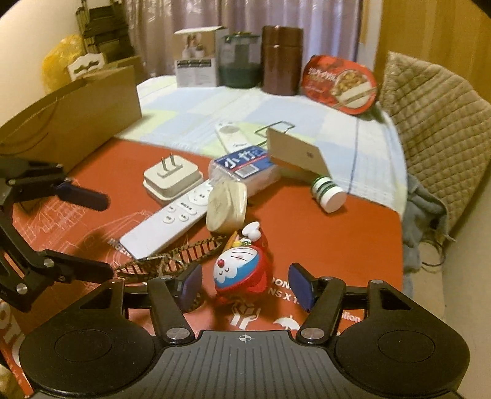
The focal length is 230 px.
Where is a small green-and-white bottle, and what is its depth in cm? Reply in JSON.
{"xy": [327, 190], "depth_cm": 24.2}
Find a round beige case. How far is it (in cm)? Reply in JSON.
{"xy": [227, 206], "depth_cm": 20.8}
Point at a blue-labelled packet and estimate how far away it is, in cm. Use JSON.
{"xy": [242, 167], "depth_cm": 25.4}
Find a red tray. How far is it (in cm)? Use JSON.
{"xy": [341, 83], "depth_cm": 44.9}
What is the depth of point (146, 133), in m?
0.401
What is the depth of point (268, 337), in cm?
5.7
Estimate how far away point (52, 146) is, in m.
0.268
